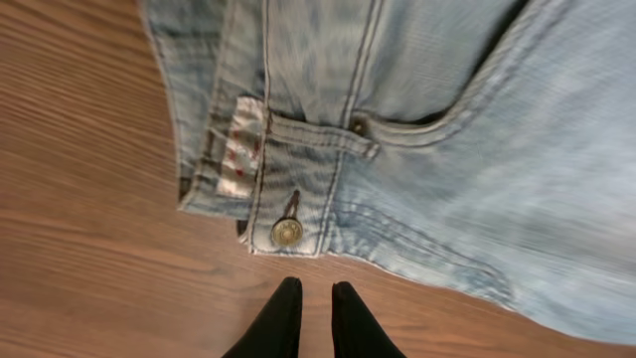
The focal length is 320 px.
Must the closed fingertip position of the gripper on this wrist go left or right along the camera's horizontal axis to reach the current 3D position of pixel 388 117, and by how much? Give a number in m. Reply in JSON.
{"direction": "right", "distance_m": 0.038}

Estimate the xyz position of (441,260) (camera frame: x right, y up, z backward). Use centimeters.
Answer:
(8.7, -5.7, -22.8)

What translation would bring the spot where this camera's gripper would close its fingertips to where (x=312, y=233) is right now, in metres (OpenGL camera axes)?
(-0.004, -0.002, -0.119)

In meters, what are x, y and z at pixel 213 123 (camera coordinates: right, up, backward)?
(-0.059, 0.031, -0.180)

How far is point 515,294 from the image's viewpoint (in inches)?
9.63

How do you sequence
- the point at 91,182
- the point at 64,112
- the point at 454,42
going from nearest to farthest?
the point at 454,42 → the point at 64,112 → the point at 91,182

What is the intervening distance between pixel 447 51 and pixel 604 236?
0.172 metres

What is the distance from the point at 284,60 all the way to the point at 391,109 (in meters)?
0.062

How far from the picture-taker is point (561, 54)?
0.156 m

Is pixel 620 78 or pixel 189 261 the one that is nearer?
pixel 620 78

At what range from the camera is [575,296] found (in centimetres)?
24.1

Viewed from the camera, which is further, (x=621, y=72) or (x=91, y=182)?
(x=91, y=182)

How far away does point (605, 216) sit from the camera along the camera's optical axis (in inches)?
8.04

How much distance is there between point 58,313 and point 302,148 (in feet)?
0.930

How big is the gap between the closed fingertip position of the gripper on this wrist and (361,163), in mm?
105

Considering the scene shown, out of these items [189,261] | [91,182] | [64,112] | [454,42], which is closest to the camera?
[454,42]

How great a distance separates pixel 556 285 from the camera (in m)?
0.236

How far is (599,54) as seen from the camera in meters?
0.155

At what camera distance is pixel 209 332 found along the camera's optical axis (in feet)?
0.961

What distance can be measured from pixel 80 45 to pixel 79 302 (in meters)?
0.227

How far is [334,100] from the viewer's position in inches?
6.69

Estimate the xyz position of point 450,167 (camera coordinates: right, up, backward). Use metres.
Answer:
(0.076, 0.007, -0.187)

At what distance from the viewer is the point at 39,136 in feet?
0.628

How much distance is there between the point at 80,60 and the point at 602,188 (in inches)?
11.99

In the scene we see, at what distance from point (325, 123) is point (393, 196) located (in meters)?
0.064

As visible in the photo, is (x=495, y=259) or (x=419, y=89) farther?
(x=495, y=259)

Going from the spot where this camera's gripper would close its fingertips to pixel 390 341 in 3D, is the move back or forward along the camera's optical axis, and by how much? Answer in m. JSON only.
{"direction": "back", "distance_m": 0.036}
